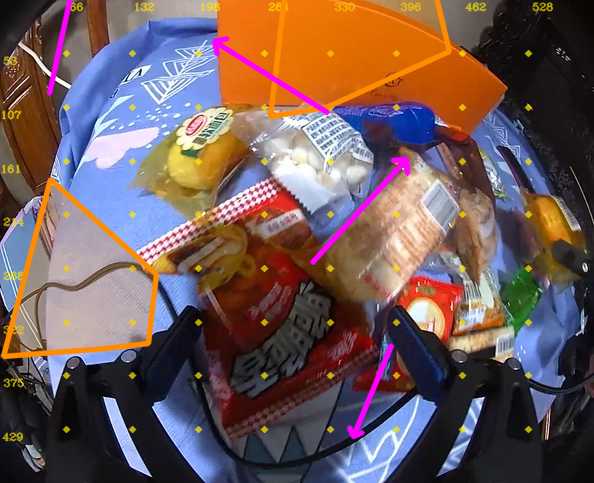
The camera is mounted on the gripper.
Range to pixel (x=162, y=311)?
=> 0.116 metres
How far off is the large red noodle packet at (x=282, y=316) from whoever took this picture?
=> 0.096 metres
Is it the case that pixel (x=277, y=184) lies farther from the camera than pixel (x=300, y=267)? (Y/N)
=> Y
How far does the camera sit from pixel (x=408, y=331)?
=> 0.083 metres
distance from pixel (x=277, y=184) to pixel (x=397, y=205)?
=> 0.070 metres
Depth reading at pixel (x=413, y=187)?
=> 0.103 metres
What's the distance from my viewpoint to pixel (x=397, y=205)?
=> 0.101 metres
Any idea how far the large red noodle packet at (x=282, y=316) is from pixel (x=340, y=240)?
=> 0.044 metres
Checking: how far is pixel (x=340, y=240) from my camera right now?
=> 0.108 metres
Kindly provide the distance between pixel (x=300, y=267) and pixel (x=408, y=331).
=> 0.059 metres
